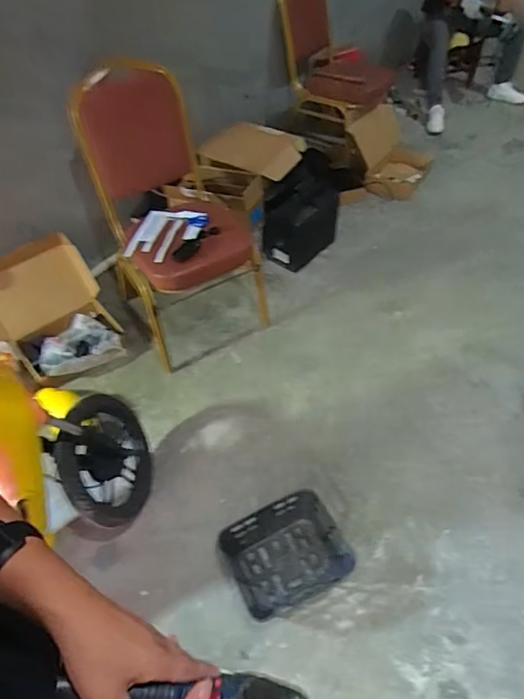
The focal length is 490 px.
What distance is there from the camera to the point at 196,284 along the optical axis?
158.5 cm

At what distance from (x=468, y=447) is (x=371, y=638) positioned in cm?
66.1

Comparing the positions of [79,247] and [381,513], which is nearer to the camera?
[381,513]

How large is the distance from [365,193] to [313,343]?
919 millimetres

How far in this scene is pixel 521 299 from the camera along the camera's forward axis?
204.2cm

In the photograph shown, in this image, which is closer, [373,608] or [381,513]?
[373,608]

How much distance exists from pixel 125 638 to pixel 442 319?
5.841ft

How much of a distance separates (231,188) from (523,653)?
1.764m

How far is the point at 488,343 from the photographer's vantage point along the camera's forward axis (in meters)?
1.876

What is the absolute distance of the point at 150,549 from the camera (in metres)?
1.406

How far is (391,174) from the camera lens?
8.225 ft

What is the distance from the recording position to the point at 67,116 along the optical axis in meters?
1.599

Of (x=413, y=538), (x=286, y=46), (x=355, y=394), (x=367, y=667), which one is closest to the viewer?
(x=367, y=667)

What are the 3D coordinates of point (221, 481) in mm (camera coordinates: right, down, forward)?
(-129, 419, 1565)

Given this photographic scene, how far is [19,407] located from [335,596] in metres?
0.949

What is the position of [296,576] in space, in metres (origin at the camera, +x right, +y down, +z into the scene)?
(0.097, 0.632, 1.374)

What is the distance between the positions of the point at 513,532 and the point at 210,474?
0.916 metres

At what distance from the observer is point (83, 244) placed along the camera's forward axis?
1.969 meters

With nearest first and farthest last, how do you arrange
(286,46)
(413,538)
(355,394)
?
1. (413,538)
2. (355,394)
3. (286,46)

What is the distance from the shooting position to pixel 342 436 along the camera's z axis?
5.300ft

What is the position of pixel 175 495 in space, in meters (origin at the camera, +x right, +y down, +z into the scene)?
(-0.269, 0.454, 1.533)

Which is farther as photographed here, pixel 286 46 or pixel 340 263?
pixel 286 46

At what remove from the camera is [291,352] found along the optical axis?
6.145 ft
